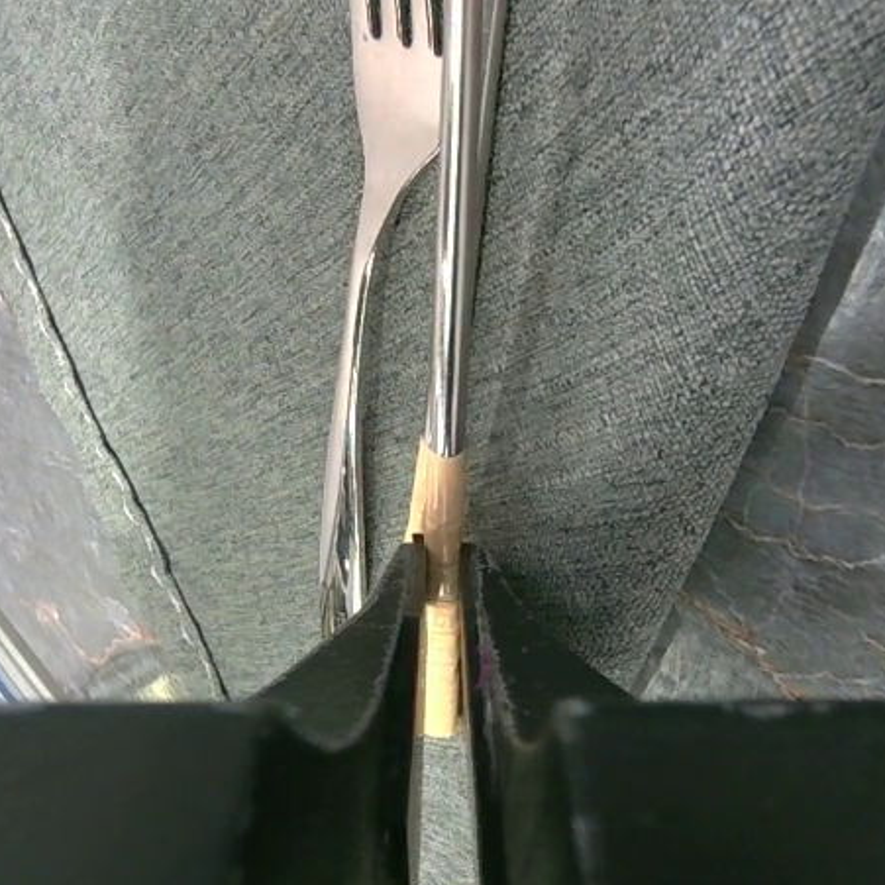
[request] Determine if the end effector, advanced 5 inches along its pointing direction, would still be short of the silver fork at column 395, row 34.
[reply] no
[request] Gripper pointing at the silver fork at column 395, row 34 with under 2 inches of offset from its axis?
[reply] no
